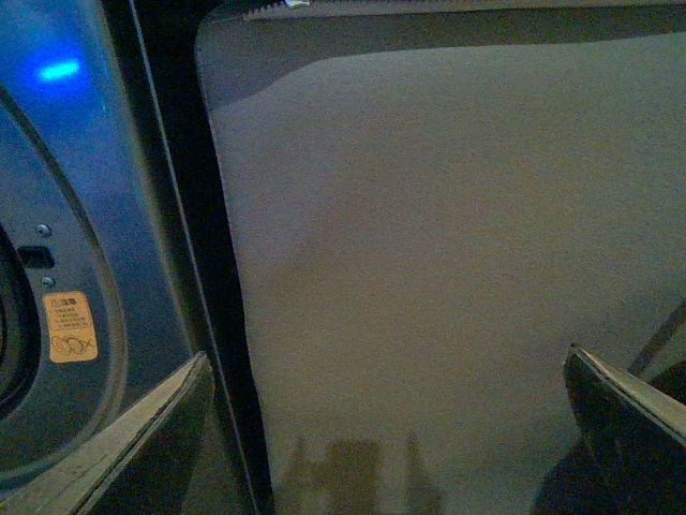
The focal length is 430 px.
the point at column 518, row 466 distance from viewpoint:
40 cm
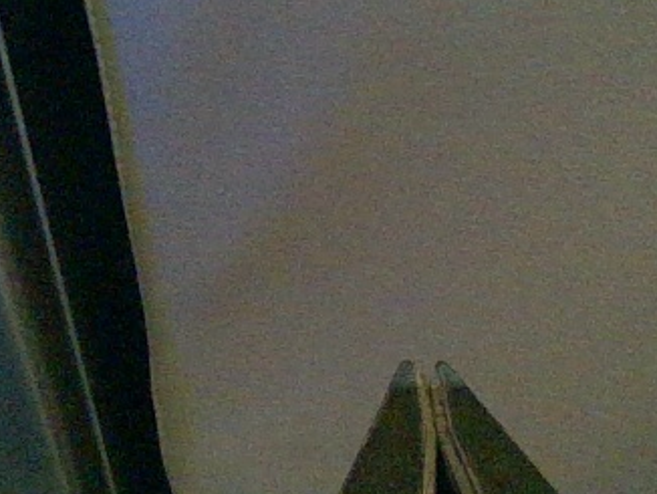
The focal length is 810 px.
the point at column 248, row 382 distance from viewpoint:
32 cm
